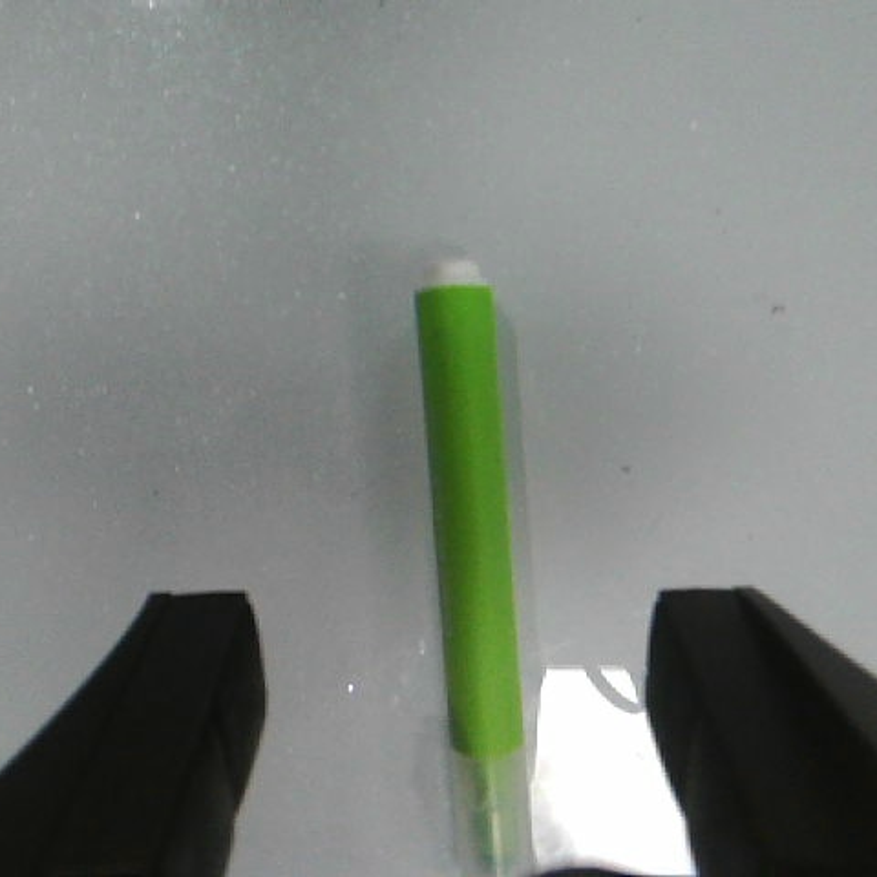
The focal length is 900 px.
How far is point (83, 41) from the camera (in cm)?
19.4
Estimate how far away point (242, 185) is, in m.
0.19
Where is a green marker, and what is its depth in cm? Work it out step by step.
Location: (457, 309)
Edges: (439, 571), (510, 565)
Apparent span = sqrt((510 - 439)**2 + (571 - 565)**2) = 71 px
True span ~ 1.5 cm
Distance = focal length * true span / apparent span = 900 * 1.5 / 71 = 19.0 cm
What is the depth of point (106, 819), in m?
0.07
